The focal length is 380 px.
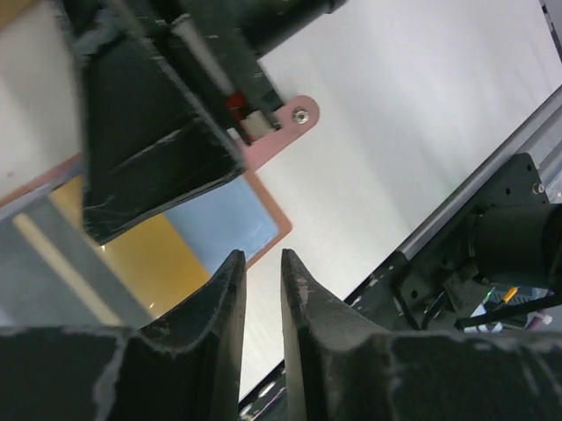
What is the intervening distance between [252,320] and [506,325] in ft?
0.79

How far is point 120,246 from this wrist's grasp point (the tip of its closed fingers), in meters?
0.08

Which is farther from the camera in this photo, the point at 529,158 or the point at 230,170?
the point at 529,158

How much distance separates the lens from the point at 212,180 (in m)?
0.14

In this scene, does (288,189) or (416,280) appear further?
(416,280)

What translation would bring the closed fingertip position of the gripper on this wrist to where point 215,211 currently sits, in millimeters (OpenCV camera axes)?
(-30, -18, 65)

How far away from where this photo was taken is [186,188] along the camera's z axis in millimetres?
146

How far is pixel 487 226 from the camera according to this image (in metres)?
0.29

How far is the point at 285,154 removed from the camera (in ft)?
0.80

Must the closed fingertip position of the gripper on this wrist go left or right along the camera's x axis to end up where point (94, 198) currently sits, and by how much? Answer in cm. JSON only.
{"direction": "left", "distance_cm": 6.8}

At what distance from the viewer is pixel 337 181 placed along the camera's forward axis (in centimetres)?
26.2

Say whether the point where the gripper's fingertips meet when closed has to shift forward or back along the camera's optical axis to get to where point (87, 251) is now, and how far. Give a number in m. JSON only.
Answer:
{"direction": "forward", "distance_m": 0.030}

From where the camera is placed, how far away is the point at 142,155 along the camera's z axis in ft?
0.46

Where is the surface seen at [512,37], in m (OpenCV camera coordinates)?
(0.219, -0.165, 0.365)

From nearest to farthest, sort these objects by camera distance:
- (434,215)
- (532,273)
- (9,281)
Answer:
(9,281) → (532,273) → (434,215)

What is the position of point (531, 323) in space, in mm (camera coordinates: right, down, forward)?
(228, 103, 350)

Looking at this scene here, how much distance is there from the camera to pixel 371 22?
0.924 ft

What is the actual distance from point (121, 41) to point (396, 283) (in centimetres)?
23.6

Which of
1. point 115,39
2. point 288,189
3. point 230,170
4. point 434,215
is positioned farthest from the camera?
point 434,215

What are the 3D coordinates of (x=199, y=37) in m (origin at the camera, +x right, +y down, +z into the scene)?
(-0.024, -0.052, 0.112)

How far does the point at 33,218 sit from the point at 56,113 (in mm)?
53

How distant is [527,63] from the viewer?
14.78 inches

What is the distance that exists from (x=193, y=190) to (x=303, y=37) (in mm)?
160

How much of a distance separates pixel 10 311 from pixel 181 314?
13.0 centimetres

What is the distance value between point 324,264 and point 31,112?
7.39 inches

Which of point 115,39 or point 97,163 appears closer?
point 115,39

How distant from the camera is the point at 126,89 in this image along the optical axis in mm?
125
